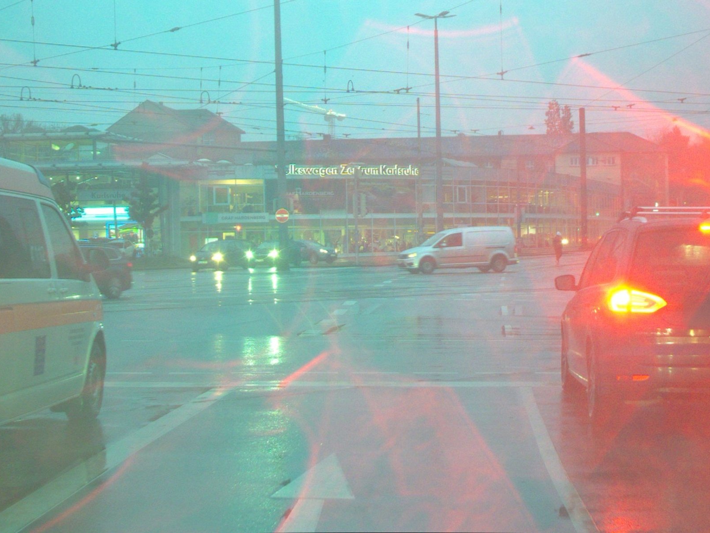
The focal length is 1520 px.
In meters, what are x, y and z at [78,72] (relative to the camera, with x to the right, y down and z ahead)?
(-3.58, -2.50, 19.77)

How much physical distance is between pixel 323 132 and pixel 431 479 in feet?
191

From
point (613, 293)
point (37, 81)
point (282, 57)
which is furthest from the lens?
point (282, 57)

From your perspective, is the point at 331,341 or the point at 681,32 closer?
the point at 681,32

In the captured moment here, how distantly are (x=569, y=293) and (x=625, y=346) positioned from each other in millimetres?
596

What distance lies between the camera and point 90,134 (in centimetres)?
1975

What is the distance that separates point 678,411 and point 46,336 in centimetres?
482

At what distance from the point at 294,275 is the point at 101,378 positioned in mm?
54948

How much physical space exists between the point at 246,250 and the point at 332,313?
186 inches

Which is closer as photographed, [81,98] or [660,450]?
[660,450]

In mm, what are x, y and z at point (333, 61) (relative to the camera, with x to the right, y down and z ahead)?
(-932, -9000, 67179)

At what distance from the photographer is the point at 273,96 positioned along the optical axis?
6727cm

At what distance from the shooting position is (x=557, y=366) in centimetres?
1196

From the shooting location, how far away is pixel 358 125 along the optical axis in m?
67.5

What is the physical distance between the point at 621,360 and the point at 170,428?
11.9 ft

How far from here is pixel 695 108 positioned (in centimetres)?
2003

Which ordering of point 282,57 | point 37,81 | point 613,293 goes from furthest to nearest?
point 282,57 > point 37,81 > point 613,293

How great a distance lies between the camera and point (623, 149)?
795 inches

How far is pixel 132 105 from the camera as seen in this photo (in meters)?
19.8

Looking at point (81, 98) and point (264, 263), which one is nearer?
point (81, 98)

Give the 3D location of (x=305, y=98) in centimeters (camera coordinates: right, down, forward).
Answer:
(-221, -736, 6718)

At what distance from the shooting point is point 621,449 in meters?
11.6

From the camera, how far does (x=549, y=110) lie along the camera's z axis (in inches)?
799
